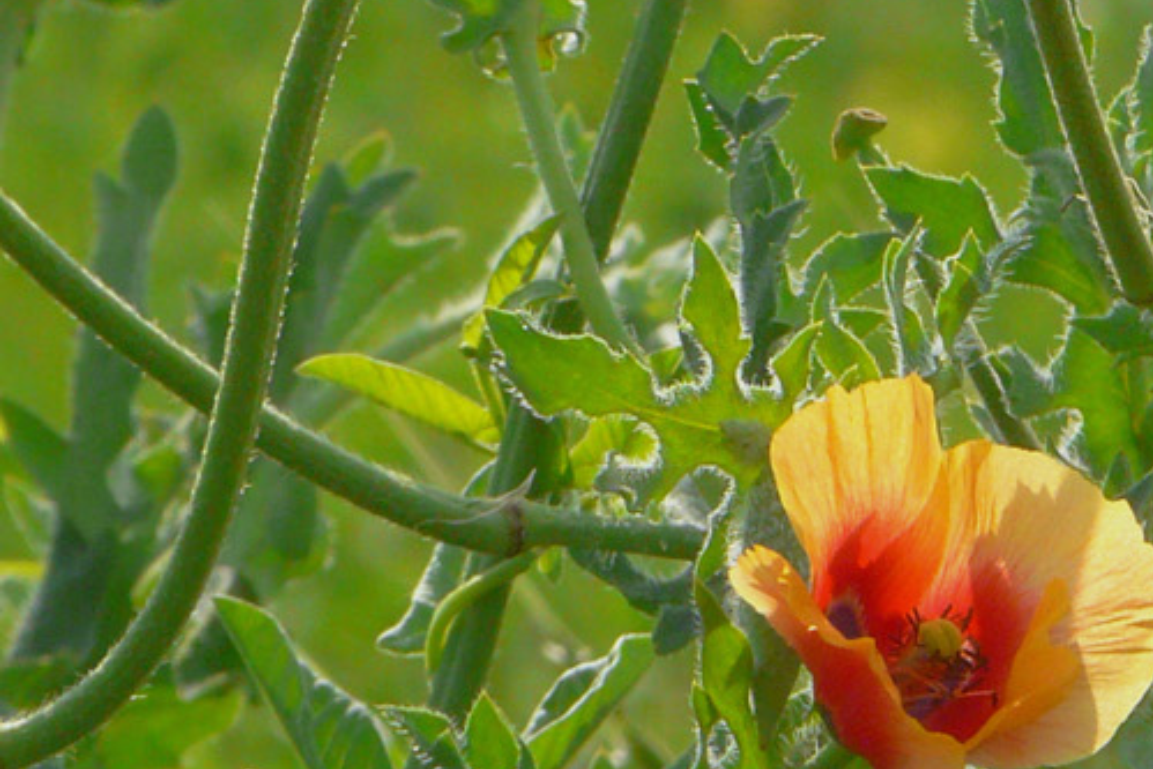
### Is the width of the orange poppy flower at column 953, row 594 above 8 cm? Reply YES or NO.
NO

